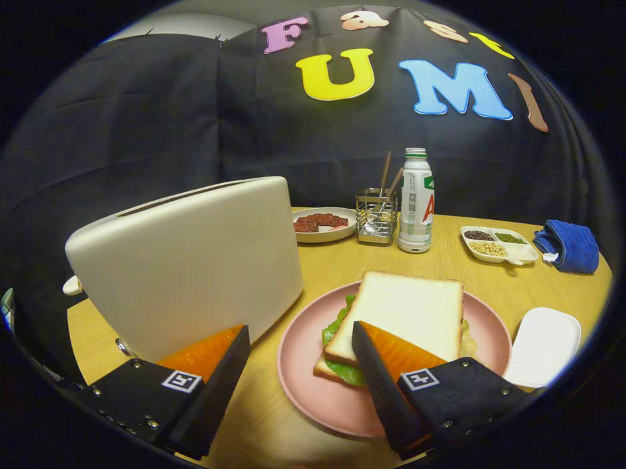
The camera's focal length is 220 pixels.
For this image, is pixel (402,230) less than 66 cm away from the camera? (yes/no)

Yes

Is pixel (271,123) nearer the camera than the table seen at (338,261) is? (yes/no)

No

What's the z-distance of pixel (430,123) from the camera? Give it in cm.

Its depth is about 54.0 cm.

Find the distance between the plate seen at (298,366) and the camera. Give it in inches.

Maybe 5.8 in.

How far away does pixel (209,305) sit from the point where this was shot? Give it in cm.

Maybe 14.1 cm.

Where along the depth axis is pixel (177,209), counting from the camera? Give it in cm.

I'd say 11.7 cm.

